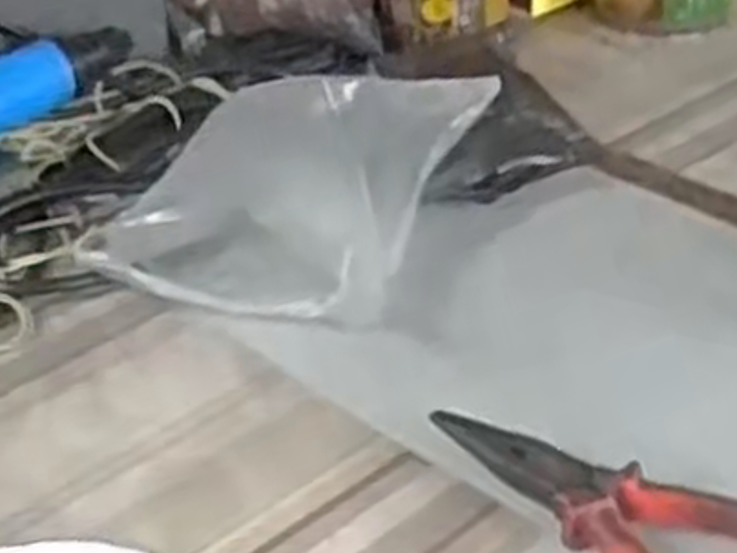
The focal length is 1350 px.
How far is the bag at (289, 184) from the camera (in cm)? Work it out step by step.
Opposite edges: (83, 260), (497, 79)
True size ≈ 20.7 cm
Size in the image = √((497 − 83)² + (260 − 79)²) = 452 px
Distance from the camera = focal length × true size / size in the image = 1350 × 20.7 / 452 = 61.8 cm
